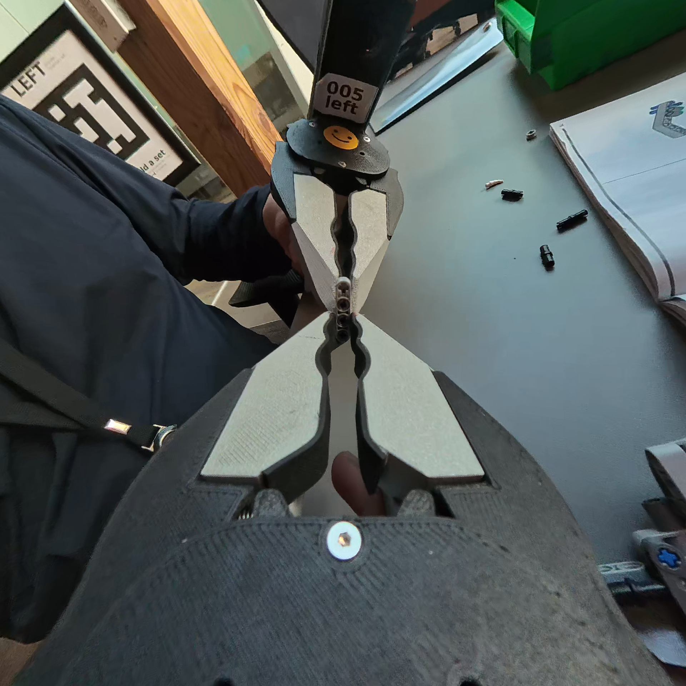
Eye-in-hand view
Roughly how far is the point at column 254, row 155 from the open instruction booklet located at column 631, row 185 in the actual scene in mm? 906
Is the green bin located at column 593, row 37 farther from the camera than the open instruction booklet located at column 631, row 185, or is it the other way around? green bin
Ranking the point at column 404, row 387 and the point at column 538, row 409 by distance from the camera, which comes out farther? point at column 538, row 409
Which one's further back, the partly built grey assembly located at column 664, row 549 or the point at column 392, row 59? point at column 392, row 59
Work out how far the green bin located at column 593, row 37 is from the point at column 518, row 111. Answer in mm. 64
